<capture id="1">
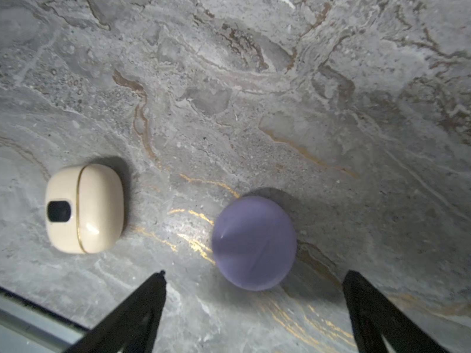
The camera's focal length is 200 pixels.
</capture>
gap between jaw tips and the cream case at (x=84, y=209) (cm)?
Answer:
10.8
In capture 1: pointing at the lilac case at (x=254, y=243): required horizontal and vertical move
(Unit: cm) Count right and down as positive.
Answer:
[+0.1, -0.8]
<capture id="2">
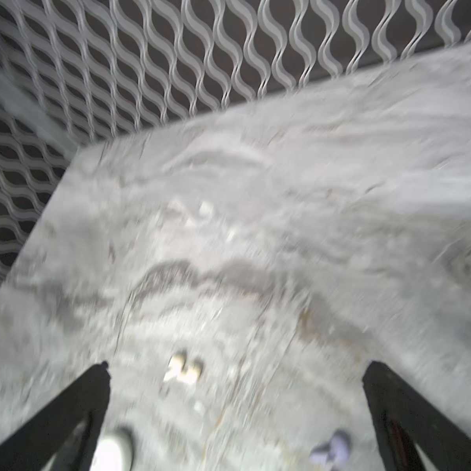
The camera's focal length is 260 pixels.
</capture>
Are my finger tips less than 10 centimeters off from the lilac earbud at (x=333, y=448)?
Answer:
No
